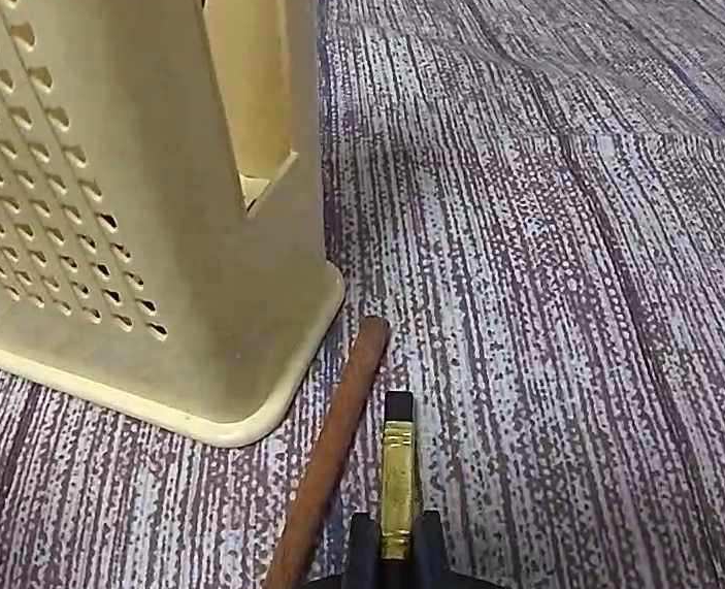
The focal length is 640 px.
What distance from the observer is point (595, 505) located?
0.125 metres

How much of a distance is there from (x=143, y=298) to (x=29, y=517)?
0.068 meters

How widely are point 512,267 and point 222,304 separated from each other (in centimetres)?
9.0

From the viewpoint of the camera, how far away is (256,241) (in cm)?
12.2

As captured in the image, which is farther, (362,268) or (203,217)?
(362,268)

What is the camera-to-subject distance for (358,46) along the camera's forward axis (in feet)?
0.928

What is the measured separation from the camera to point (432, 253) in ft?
0.595

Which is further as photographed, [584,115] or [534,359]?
[584,115]

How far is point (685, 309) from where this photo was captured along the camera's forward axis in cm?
16.2

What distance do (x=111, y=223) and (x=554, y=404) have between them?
0.105 metres

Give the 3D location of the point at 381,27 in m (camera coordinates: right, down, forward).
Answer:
(0.008, -0.135, 0.301)

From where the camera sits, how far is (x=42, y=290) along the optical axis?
0.125m

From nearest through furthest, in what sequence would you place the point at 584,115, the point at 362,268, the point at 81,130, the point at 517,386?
the point at 81,130 → the point at 517,386 → the point at 362,268 → the point at 584,115

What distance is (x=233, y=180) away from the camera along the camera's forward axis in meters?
0.108

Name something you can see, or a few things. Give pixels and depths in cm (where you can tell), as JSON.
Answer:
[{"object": "gold band", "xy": [397, 476]}, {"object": "long brown chopstick", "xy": [330, 460], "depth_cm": 13.5}]

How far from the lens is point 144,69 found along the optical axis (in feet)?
0.259

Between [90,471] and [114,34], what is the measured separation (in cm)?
10.7

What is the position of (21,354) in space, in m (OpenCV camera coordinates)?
(-0.095, 0.014, 0.159)
